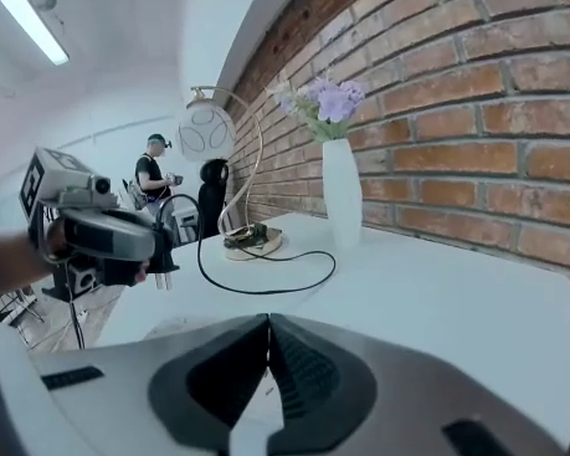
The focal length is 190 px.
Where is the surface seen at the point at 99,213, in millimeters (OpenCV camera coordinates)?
(-176, -14, 131)

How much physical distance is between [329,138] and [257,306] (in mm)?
317

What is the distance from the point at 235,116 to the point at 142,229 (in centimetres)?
119.3

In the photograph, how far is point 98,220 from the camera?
0.366ft

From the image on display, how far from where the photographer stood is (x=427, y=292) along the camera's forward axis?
214 millimetres

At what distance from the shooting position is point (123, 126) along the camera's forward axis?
192.0 cm

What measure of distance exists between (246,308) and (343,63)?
1.834 ft

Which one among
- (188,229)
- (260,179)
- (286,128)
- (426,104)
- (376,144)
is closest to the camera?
(426,104)

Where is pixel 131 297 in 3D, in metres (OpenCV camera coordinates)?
(-0.327, 0.153, 0.314)

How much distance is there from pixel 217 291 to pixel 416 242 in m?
0.39

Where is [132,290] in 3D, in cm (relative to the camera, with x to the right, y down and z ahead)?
(-35.2, 14.8, 34.4)

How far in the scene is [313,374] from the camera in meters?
0.06

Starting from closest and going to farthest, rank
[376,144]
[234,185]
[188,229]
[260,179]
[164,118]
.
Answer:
1. [376,144]
2. [260,179]
3. [234,185]
4. [188,229]
5. [164,118]

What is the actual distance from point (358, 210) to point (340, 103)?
19.4cm

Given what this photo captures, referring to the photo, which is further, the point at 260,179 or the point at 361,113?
the point at 260,179

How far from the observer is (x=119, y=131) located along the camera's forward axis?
1.91m

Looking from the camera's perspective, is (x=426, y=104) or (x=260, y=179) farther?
(x=260, y=179)

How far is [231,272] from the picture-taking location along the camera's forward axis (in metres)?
0.37

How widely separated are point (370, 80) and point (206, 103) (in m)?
0.35

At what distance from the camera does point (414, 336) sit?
163 mm

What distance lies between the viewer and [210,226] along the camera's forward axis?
1.35 metres

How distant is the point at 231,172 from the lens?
4.898 ft

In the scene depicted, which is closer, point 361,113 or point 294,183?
point 361,113
